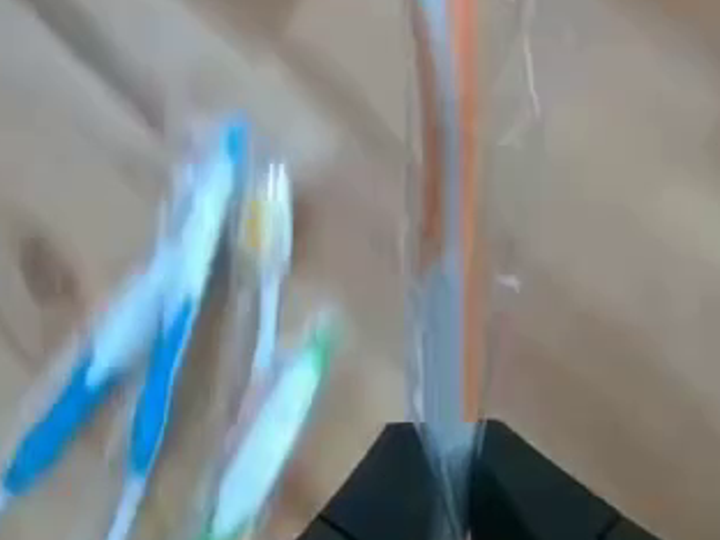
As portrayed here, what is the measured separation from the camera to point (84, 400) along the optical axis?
0.842 ft

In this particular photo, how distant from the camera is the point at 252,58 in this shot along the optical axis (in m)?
0.267

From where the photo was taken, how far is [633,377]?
206mm

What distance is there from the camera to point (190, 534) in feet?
0.780

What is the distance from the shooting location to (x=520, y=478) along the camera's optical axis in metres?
0.082

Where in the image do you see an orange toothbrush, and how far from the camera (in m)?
(435,181), 0.237 m

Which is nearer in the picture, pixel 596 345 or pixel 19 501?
pixel 596 345

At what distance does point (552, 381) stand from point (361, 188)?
0.086 m

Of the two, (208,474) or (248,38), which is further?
(248,38)

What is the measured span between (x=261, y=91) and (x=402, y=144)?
0.056 m

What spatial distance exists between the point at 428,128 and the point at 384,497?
17.9 centimetres

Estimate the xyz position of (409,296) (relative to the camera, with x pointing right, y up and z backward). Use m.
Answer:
(0.016, -0.008, -0.232)

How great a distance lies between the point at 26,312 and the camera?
275mm

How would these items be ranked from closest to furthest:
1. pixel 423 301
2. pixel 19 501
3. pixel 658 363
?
pixel 658 363
pixel 423 301
pixel 19 501

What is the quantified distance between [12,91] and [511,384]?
222 millimetres

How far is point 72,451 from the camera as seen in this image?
0.257m

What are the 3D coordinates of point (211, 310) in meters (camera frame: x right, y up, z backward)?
(-0.050, -0.014, -0.252)

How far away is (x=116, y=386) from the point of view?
0.255 metres
